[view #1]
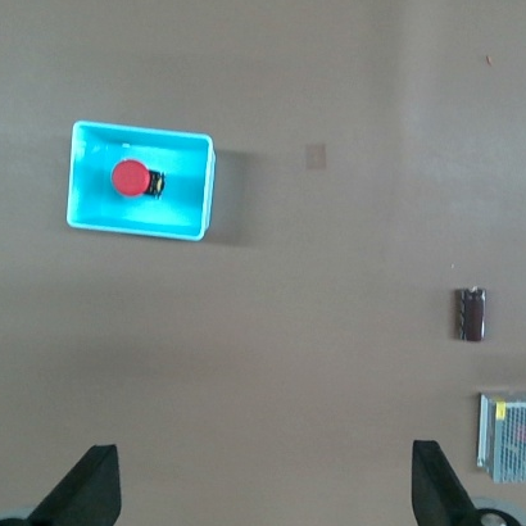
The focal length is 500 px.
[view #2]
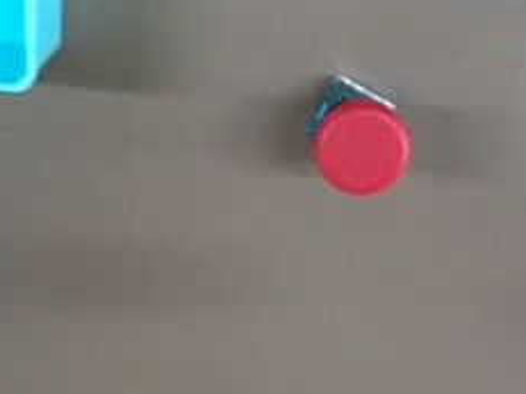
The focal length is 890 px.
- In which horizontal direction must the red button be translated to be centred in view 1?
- Right
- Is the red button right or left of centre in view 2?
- Right
